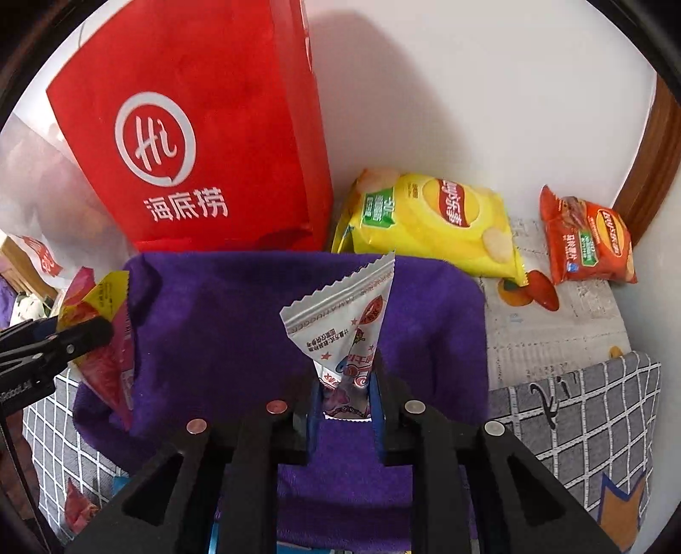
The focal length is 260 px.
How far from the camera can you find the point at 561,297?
21.5 cm

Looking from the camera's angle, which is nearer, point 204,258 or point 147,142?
point 147,142

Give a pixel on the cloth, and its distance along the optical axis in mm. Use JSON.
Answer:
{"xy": [221, 324], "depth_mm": 208}

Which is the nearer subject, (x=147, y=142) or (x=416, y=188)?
(x=147, y=142)

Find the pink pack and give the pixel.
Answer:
[107, 341]

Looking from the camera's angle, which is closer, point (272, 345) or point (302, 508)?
point (302, 508)

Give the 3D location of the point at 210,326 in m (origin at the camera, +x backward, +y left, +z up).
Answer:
(-0.208, 0.119, -0.032)

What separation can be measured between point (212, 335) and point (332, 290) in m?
0.168

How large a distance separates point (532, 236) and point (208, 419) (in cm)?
39.1

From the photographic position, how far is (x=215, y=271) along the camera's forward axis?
224 millimetres

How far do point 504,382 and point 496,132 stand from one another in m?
0.241

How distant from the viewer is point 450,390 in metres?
0.152

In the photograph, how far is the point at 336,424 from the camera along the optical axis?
16.2cm

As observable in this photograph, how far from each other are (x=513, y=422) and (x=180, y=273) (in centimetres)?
32.4

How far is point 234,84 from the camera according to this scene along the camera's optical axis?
0.100 metres

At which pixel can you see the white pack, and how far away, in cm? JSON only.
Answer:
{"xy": [345, 324], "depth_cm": 8.6}

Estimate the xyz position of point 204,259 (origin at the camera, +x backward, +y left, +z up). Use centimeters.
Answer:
(-21.9, 13.2, 2.9)

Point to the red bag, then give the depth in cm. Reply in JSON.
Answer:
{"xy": [204, 128], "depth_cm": 12.3}

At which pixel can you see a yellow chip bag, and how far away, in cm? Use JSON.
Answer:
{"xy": [434, 222], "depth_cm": 21.5}

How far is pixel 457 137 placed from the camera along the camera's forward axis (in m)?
0.219

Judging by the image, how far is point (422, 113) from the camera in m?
0.203

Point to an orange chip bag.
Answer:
[588, 243]

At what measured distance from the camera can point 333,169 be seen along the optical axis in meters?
0.263
